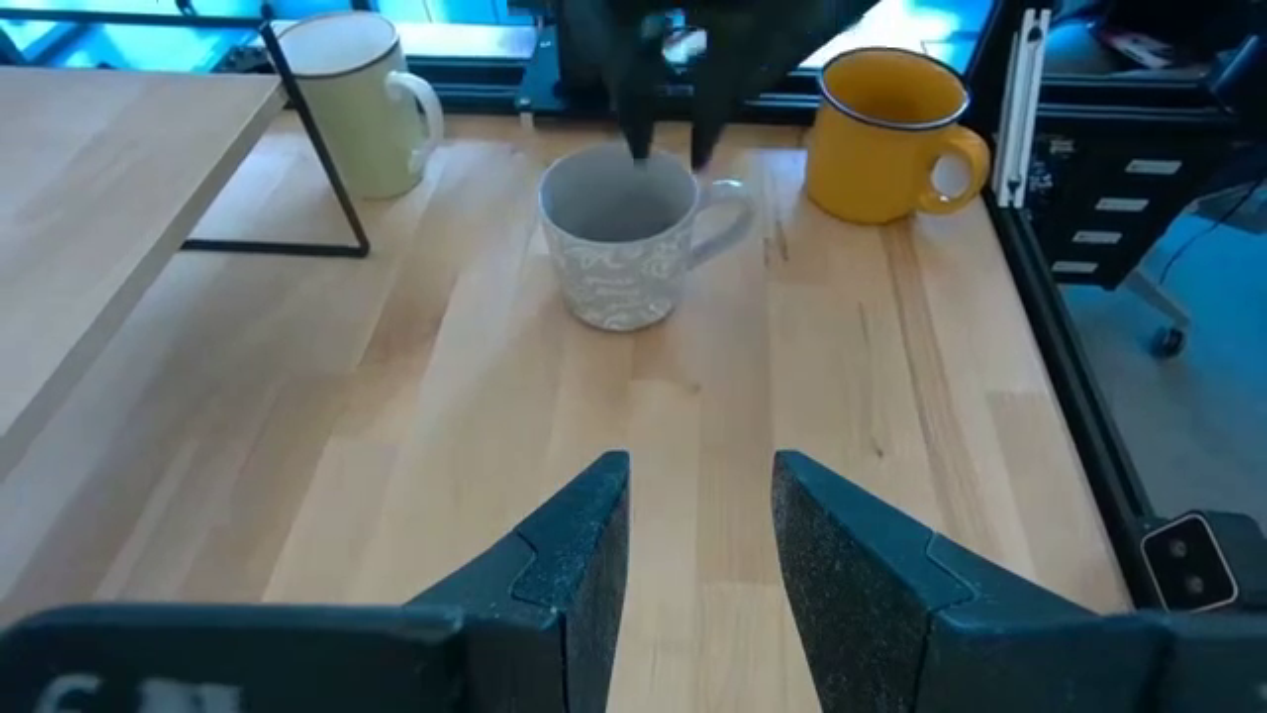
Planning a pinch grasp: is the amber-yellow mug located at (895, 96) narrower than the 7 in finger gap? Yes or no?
Yes.
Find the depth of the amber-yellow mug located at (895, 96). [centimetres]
Around 51.3 cm.
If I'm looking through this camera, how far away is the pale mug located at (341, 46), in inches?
The depth is 18.7 in.
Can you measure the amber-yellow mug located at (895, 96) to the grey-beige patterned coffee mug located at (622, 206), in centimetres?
About 24.6 cm.
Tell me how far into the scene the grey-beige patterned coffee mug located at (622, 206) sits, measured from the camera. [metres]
Estimated at 0.464 m.
